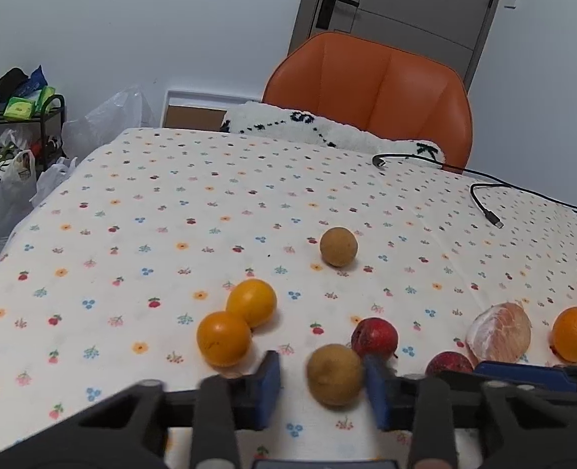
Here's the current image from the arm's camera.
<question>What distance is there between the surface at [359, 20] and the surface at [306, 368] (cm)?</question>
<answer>162.7 cm.</answer>
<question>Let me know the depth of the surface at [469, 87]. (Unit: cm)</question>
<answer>158.8 cm.</answer>
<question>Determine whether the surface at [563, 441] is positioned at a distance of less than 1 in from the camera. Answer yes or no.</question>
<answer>No.</answer>
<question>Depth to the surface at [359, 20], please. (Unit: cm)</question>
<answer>141.1 cm.</answer>
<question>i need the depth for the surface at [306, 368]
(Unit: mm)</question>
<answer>159 mm.</answer>
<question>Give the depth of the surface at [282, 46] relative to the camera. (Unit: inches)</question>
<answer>57.8 in.</answer>
